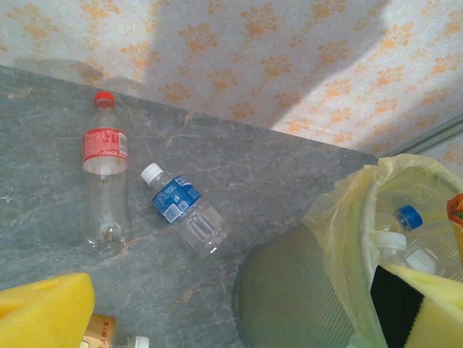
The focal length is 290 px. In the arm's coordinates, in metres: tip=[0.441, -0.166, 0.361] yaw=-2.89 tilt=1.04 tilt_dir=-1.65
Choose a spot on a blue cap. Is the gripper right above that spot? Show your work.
Blue cap: at (409, 216)
Going straight down, the gripper lands at: (109, 316)
Gap right in the picture ≈ 0.321 m
Gap up in the picture ≈ 0.115 m
Picture right, in the arm's axes = (cos(yaw), sin(yaw)) = (cos(-2.89), sin(-2.89)) = (-0.969, -0.249)
Picture up, in the arm's axes = (-sin(yaw), cos(yaw)) = (0.249, -0.969)
Move = gap right × picture right + gap up × picture up = 0.321 × (-0.969, -0.249) + 0.115 × (0.249, -0.969) = (-0.282, -0.191) m
Target = tip + move = (0.441, -0.166) + (-0.282, -0.191) = (0.159, -0.357) m
Distance to move = √((-0.282)² + (-0.191)²) = 0.341 m
Lined up (within 0.02 m)? 0.341 ≥ 0.02, so no
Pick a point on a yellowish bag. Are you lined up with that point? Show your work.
Yellowish bag: at (339, 217)
Going straight down, the gripper lands at: (109, 316)
Gap right in the picture ≈ 0.160 m
Gap up in the picture ≈ 0.078 m
Picture right, in the arm's axes = (cos(yaw), sin(yaw)) = (cos(-2.89), sin(-2.89)) = (-0.969, -0.249)
Picture up, in the arm's axes = (-sin(yaw), cos(yaw)) = (0.249, -0.969)
Move = gap right × picture right + gap up × picture up = 0.160 × (-0.969, -0.249) + 0.078 × (0.249, -0.969) = (-0.136, -0.115) m
Target = tip + move = (0.441, -0.166) + (-0.136, -0.115) = (0.305, -0.281) m
Distance to move = √((-0.136)² + (-0.115)²) = 0.178 m
Lined up (within 0.02 m)? 0.178 ≥ 0.02, so no
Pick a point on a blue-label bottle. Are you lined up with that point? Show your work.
Blue-label bottle: at (184, 210)
Going straight down, the gripper lands at: (109, 316)
Gap right in the picture ≈ 0.076 m
Gap up in the picture ≈ 0.138 m
Picture right, in the arm's axes = (cos(yaw), sin(yaw)) = (cos(-2.89), sin(-2.89)) = (-0.969, -0.249)
Picture up, in the arm's axes = (-sin(yaw), cos(yaw)) = (0.249, -0.969)
Move = gap right × picture right + gap up × picture up = 0.076 × (-0.969, -0.249) + 0.138 × (0.249, -0.969) = (-0.039, -0.153) m
Target = tip + move = (0.441, -0.166) + (-0.039, -0.153) = (0.402, -0.319) m
Distance to move = √((-0.039)² + (-0.153)²) = 0.158 m
Lined up (within 0.02 m)? 0.158 ≥ 0.02, so no
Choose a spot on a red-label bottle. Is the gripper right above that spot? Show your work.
Red-label bottle: at (105, 181)
Going straight down, the gripper lands at: (109, 316)
Gap right in the picture ≈ -0.035 m
Gap up in the picture ≈ 0.168 m
Picture right, in the arm's axes = (cos(yaw), sin(yaw)) = (cos(-2.89), sin(-2.89)) = (-0.969, -0.249)
Picture up, in the arm's axes = (-sin(yaw), cos(yaw)) = (0.249, -0.969)
Move = gap right × picture right + gap up × picture up = -0.035 × (-0.969, -0.249) + 0.168 × (0.249, -0.969) = (0.076, -0.154) m
Target = tip + move = (0.441, -0.166) + (0.076, -0.154) = (0.517, -0.320) m
Distance to move = √(0.076² + (-0.154)²) = 0.172 m
Lined up (within 0.02 m)? 0.172 ≥ 0.02, so no
